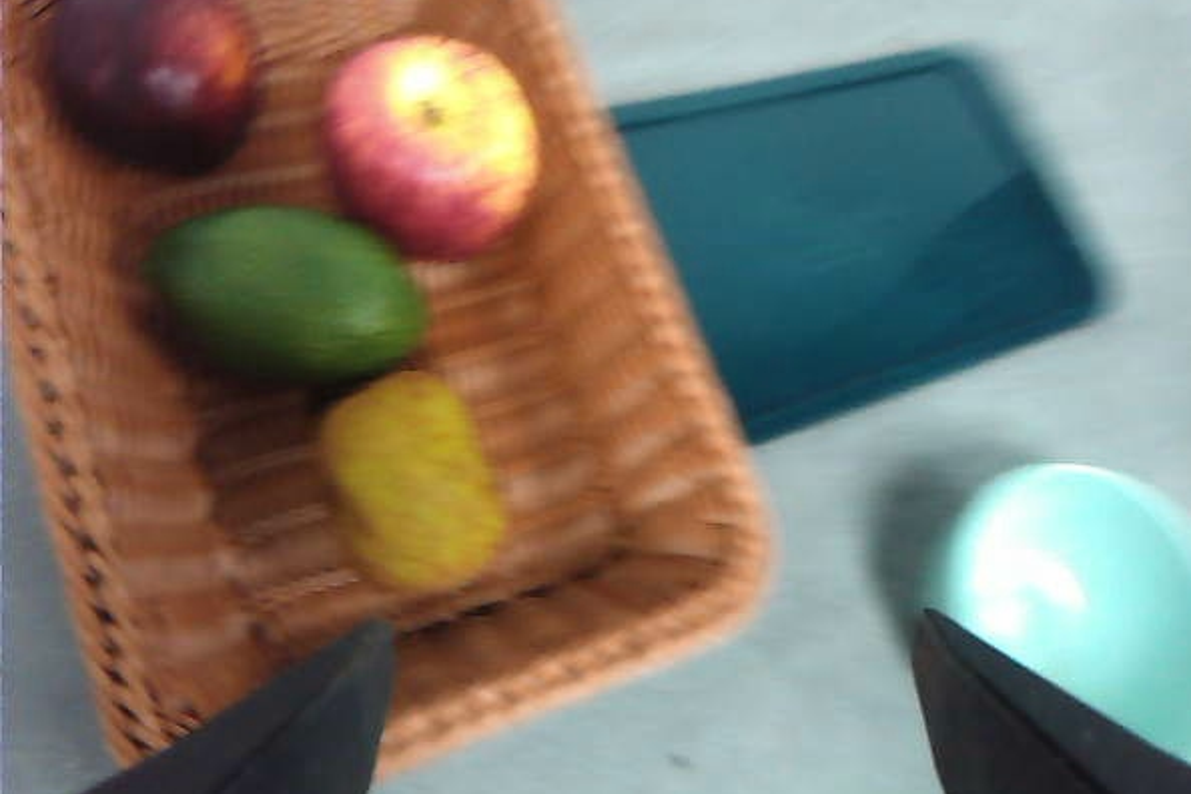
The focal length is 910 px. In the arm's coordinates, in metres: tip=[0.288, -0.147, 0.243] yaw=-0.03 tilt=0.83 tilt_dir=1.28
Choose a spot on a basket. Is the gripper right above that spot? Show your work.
Basket: pixel (207, 570)
Where the gripper would land: (487, 764)
Gap right in the image ≈ -0.095 m
Gap up in the image ≈ 0.054 m
Image right, in the arm's axes = (cos(yaw), sin(yaw)) = (cos(-0.03), sin(-0.03)) = (1.000, -0.030)
Image up, in the arm's axes = (-sin(yaw), cos(yaw)) = (0.030, 1.000)
Move = gap right · image right + gap up · image up = -0.095 · (1.000, -0.030) + 0.054 · (0.030, 1.000) = (-0.093, 0.057) m
New position = tip + move = (0.288, -0.147) + (-0.093, 0.057) = (0.195, -0.090) m
Length of the move = √((-0.093)² + 0.057²) = 0.109 m
Lined up (within 0.02 m)? 0.109 ≥ 0.02, so no
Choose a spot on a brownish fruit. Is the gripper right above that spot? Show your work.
Brownish fruit: pixel (153, 59)
Where the gripper would land: (487, 764)
Gap right in the image ≈ -0.129 m
Gap up in the image ≈ 0.200 m
Image right, in the arm's axes = (cos(yaw), sin(yaw)) = (cos(-0.03), sin(-0.03)) = (1.000, -0.030)
Image up, in the arm's axes = (-sin(yaw), cos(yaw)) = (0.030, 1.000)
Move = gap right · image right + gap up · image up = -0.129 · (1.000, -0.030) + 0.200 · (0.030, 1.000) = (-0.123, 0.204) m
New position = tip + move = (0.288, -0.147) + (-0.123, 0.204) = (0.165, 0.057) m
Length of the move = √((-0.123)² + 0.204²) = 0.238 m
Lined up (within 0.02 m)? 0.238 ≥ 0.02, so no
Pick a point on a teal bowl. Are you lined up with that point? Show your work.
Teal bowl: pixel (1071, 566)
Where the gripper would land: (487, 764)
Gap right in the image ≈ 0.249 m
Gap up in the image ≈ 0.088 m
Image right, in the arm's axes = (cos(yaw), sin(yaw)) = (cos(-0.03), sin(-0.03)) = (1.000, -0.030)
Image up, in the arm's axes = (-sin(yaw), cos(yaw)) = (0.030, 1.000)
Move = gap right · image right + gap up · image up = 0.249 · (1.000, -0.030) + 0.088 · (0.030, 1.000) = (0.252, 0.081) m
New position = tip + move = (0.288, -0.147) + (0.252, 0.081) = (0.540, -0.066) m
Length of the move = √(0.252² + 0.081²) = 0.265 m
Lined up (within 0.02 m)? 0.265 ≥ 0.02, so no
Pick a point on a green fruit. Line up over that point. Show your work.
Green fruit: pixel (283, 291)
Where the gripper would land: (487, 764)
Gap right in the image ≈ -0.080 m
Gap up in the image ≈ 0.130 m
Image right, in the arm's axes = (cos(yaw), sin(yaw)) = (cos(-0.03), sin(-0.03)) = (1.000, -0.030)
Image up, in the arm's axes = (-sin(yaw), cos(yaw)) = (0.030, 1.000)
Move = gap right · image right + gap up · image up = -0.080 · (1.000, -0.030) + 0.130 · (0.030, 1.000) = (-0.076, 0.132) m
New position = tip + move = (0.288, -0.147) + (-0.076, 0.132) = (0.212, -0.015) m
Length of the move = √((-0.076)² + 0.132²) = 0.152 m
Lined up before the move (within 0.02 m)? 0.152 ≥ 0.02, so no
